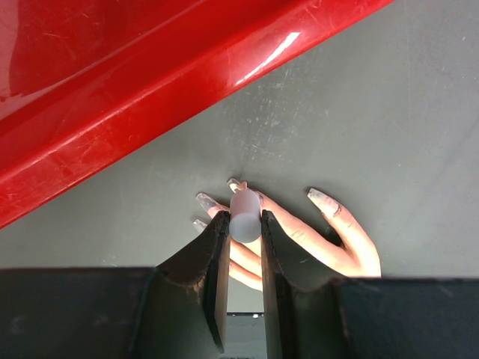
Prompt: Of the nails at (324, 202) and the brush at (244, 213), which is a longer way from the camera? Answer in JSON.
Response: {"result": "nails"}

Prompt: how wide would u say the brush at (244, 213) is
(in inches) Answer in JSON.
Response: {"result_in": 0.5}

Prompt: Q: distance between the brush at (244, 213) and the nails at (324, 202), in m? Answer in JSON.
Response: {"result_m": 0.091}

